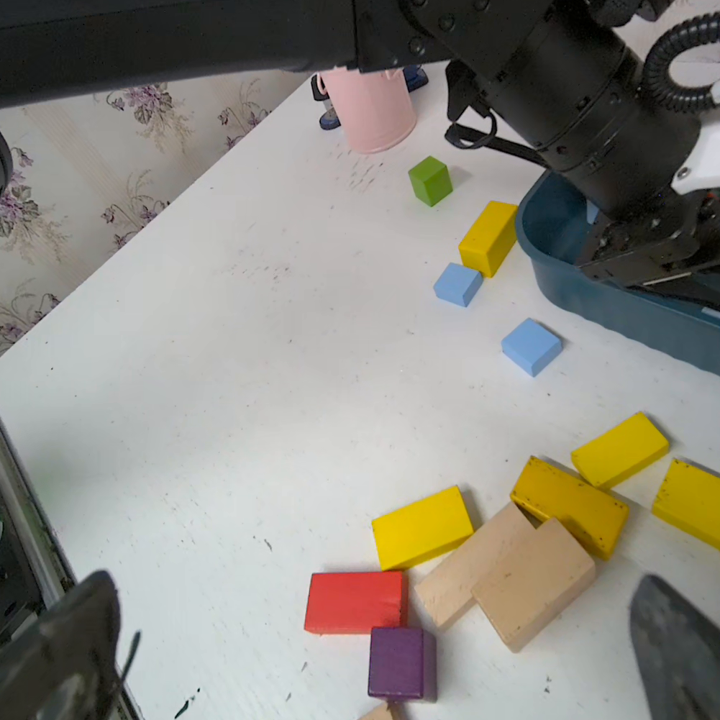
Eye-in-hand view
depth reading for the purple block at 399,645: 25.5 cm
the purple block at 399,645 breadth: 3.4 cm
